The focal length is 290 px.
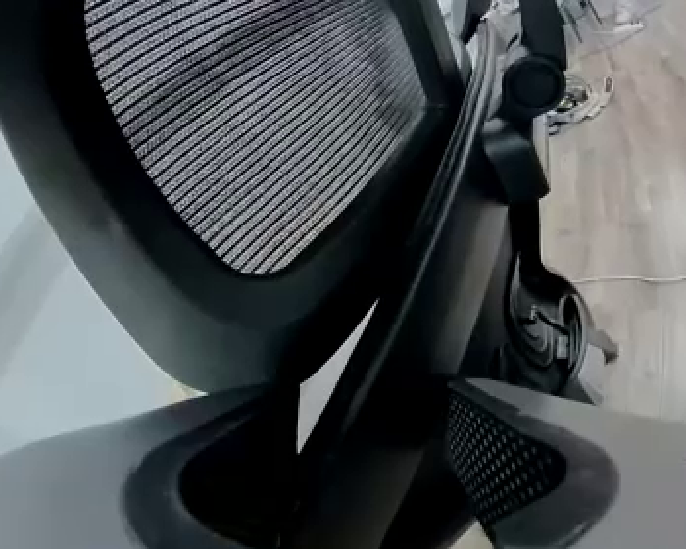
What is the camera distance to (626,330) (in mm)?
727

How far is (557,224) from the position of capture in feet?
3.60

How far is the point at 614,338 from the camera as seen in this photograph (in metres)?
0.75

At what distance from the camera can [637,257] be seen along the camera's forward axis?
0.77 meters

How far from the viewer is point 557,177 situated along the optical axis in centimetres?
119.5

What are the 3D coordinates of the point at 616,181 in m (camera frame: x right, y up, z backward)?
(1.187, 0.373, -0.932)

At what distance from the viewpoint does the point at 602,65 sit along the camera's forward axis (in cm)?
121.2

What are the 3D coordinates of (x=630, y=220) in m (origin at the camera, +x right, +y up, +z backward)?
(1.112, 0.175, -0.833)

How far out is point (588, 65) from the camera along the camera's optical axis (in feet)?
4.29

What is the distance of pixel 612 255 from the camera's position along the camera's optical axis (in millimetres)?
849

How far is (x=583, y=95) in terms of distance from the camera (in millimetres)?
1199
